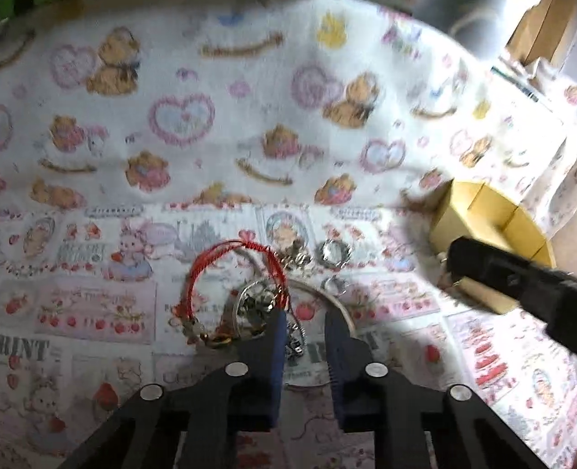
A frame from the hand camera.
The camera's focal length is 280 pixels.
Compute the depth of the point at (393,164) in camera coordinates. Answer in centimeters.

The camera is 19 centimeters from the point at (393,164).

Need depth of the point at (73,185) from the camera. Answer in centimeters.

Approximately 14 centimeters.

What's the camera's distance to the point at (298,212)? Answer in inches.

About 8 inches from the camera.

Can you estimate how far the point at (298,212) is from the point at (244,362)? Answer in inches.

Just about 5 inches.

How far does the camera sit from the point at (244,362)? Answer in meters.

Estimated at 0.08 meters.

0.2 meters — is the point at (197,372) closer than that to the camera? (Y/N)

Y.

